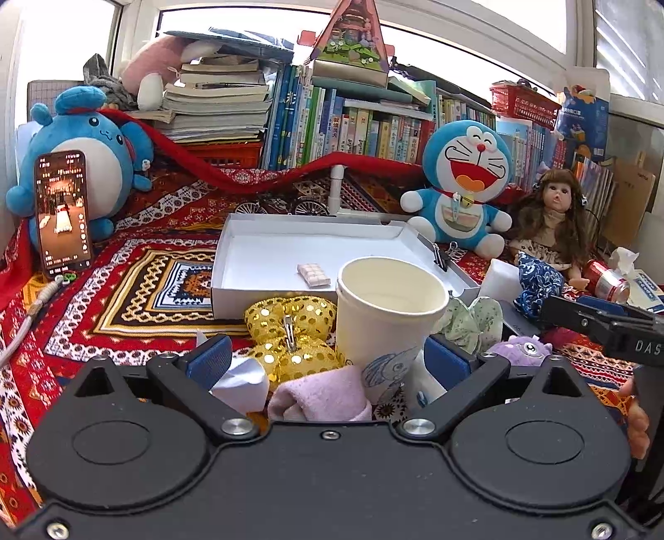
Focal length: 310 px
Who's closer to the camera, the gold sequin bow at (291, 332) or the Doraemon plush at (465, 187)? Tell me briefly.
the gold sequin bow
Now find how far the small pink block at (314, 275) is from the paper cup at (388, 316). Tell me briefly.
19.6 cm
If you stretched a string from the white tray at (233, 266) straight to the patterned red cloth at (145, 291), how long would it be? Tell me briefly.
Straight line: 11.7 cm.
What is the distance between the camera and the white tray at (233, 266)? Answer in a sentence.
It's 38.0 cm away.
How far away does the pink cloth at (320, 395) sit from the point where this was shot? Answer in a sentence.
It's about 16.8 cm away.
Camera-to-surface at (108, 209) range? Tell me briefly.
About 39.2 cm.
